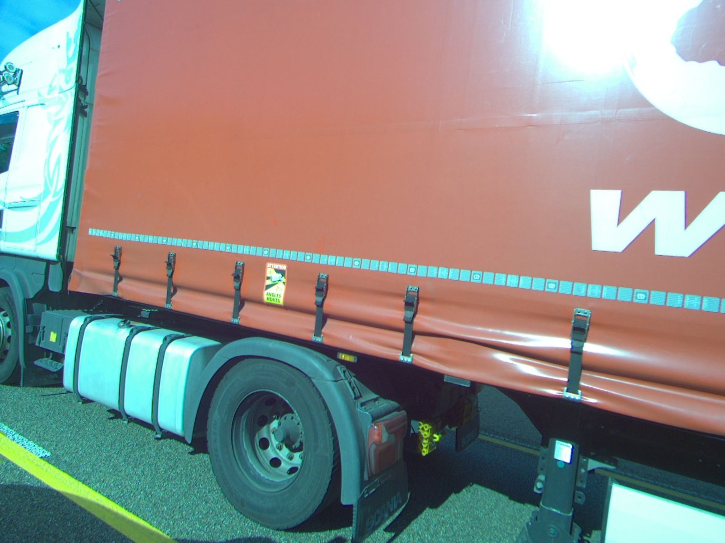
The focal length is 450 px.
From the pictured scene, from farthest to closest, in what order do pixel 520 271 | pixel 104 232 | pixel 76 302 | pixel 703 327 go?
pixel 76 302 > pixel 104 232 > pixel 520 271 > pixel 703 327

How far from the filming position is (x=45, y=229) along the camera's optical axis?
4.08 m

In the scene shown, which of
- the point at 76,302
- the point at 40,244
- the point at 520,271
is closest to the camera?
the point at 520,271

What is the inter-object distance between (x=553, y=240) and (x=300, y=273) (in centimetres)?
159

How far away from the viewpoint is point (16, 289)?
496cm

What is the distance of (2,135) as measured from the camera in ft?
16.2

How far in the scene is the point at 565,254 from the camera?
2.30 metres

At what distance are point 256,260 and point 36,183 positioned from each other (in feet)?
9.34

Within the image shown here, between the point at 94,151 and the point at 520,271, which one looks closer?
the point at 520,271

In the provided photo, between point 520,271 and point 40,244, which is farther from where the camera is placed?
point 40,244

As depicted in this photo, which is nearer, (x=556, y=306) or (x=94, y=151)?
(x=556, y=306)

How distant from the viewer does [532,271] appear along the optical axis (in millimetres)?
2384

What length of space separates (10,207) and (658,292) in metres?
5.45

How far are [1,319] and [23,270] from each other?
1.68ft

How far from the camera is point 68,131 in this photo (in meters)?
4.06

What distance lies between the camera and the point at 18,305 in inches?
170

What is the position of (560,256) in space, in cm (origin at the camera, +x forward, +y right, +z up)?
(231, 101, 7)

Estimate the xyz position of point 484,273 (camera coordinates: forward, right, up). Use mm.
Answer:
(2050, 555, -13)

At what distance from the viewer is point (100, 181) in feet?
11.9

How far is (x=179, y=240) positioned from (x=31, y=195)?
236 cm

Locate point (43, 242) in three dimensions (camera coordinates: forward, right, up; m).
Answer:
(4.09, -2.97, 0.26)

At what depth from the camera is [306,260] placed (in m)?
2.47

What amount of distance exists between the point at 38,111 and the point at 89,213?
116cm
